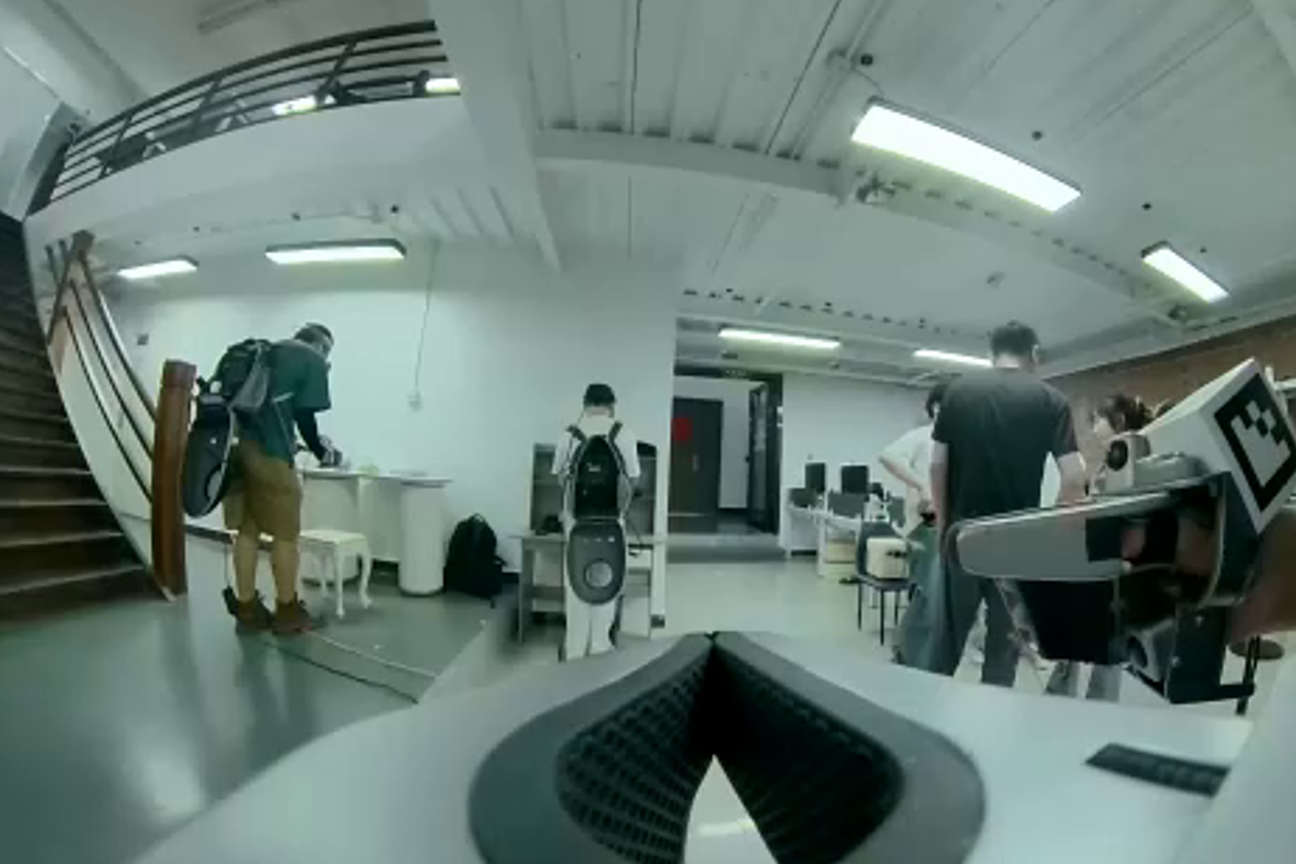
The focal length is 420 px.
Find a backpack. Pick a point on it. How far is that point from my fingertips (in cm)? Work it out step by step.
Where the fingertips would meet: pixel (723, 630), depth ≈ 11.0 cm
Backpack: pixel (596, 483), depth ≈ 210.5 cm
Forward = object depth - fingertip depth = 210.5 - 11.0 = 199.5 cm
Right of the fingertips ≈ -50.8 cm
Down from the fingertips ≈ 19.1 cm
Total distance = √(forward² + right² + down²) = √(199.5² + (-50.8)² + 19.1²) = 206.8 cm
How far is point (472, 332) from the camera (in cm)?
286.1
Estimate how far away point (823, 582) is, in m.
4.295
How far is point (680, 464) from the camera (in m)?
4.939
